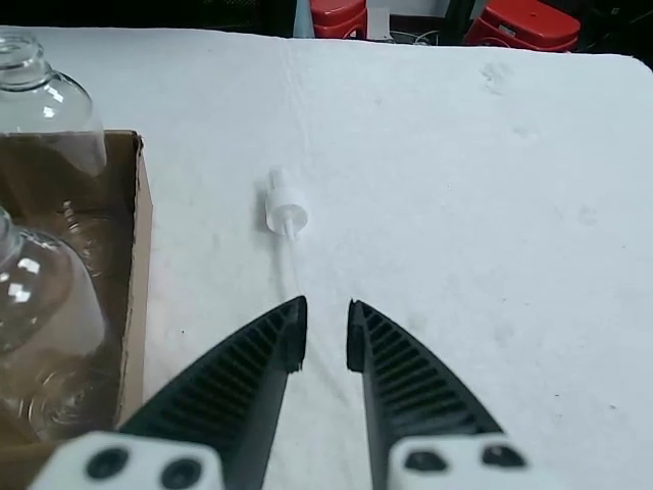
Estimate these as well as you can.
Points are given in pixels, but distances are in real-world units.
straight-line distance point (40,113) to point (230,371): 14.3 cm
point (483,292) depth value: 27.6 cm
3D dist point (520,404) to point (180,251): 20.1 cm
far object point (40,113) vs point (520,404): point (520,404)
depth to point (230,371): 10.3 cm
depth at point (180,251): 26.4 cm
